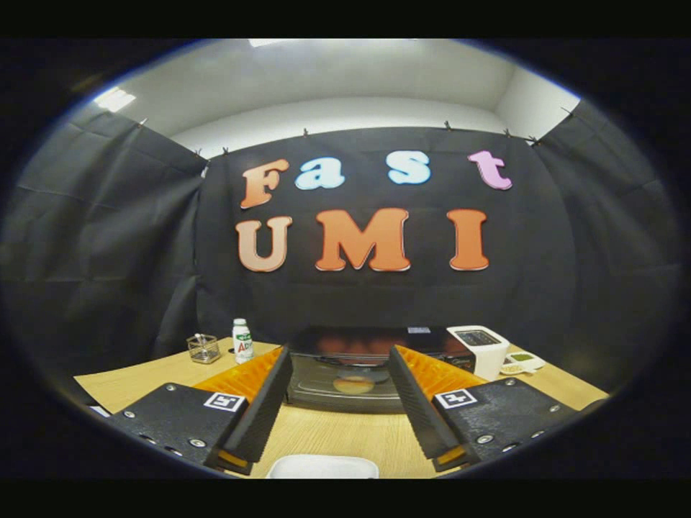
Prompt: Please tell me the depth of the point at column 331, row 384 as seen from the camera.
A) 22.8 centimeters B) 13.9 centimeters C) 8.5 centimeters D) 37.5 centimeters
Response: D

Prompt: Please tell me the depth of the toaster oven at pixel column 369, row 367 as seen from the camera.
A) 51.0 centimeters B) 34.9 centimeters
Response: B

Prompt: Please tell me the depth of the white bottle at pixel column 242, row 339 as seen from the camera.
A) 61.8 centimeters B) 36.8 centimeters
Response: A

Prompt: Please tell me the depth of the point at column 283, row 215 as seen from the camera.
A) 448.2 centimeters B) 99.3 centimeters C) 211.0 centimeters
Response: B

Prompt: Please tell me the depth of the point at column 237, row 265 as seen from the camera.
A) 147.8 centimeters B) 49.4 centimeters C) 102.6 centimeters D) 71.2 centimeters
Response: C

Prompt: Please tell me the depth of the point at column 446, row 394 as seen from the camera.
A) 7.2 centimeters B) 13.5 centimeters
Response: A

